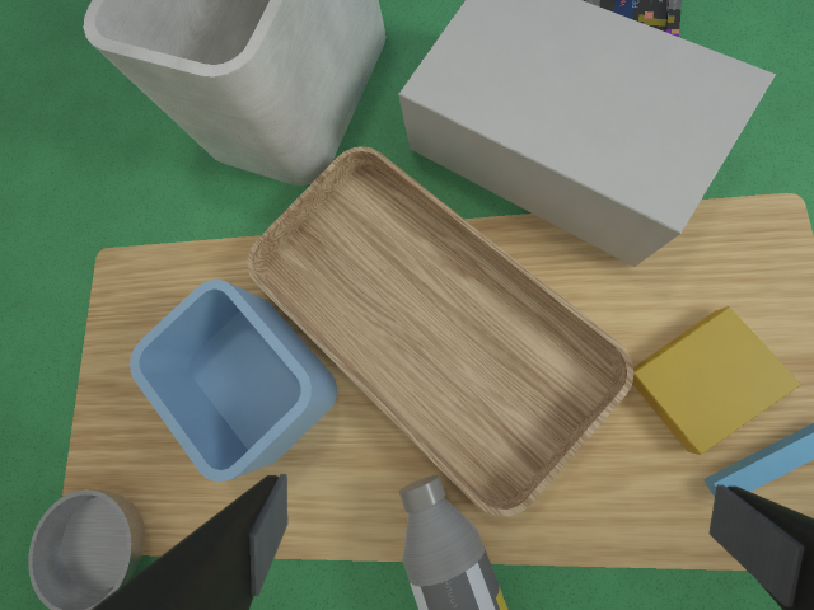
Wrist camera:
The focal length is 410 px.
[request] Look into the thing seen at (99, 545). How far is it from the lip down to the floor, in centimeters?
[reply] 2
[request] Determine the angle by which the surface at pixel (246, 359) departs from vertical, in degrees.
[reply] 90
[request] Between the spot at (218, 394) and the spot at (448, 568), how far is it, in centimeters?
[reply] 22
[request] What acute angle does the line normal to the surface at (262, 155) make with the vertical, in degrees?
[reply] 90
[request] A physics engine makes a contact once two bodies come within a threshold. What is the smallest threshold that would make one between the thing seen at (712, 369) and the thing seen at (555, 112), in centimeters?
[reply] 6
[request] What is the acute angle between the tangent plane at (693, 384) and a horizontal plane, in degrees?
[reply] 0
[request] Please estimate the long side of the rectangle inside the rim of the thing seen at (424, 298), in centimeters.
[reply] 28
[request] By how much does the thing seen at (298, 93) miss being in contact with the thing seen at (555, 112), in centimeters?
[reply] 7
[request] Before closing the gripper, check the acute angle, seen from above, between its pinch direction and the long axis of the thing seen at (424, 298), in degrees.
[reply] 42
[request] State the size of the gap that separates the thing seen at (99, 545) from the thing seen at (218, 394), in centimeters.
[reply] 9
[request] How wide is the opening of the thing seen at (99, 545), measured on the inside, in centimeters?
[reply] 8
